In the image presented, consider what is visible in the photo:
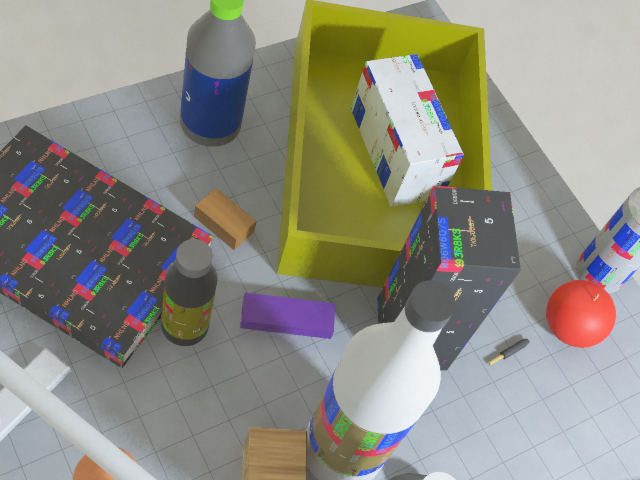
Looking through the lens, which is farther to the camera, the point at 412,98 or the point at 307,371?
the point at 412,98

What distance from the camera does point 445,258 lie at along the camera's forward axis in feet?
2.54

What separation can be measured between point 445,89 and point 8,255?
0.52 m

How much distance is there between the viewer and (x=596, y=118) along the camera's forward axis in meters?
2.33

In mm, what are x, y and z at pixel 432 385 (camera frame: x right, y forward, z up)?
(83, 724, -107)

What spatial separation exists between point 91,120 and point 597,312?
21.55 inches

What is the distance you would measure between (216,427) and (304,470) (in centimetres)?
10.1

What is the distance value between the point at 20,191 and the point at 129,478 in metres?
0.39

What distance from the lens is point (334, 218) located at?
1.02m

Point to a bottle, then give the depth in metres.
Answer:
(379,389), 0.709 metres

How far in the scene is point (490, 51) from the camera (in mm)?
2380

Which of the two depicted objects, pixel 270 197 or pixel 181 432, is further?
pixel 270 197

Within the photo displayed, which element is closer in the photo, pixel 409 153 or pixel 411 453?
pixel 411 453

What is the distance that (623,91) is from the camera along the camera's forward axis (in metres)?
2.39

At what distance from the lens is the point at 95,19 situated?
7.267 ft

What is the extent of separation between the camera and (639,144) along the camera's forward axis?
231.5 centimetres

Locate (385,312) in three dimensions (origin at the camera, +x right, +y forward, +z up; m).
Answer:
(0.063, 0.942, -0.069)

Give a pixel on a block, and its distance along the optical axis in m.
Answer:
(225, 218), 0.974 m

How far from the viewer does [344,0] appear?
2.38m
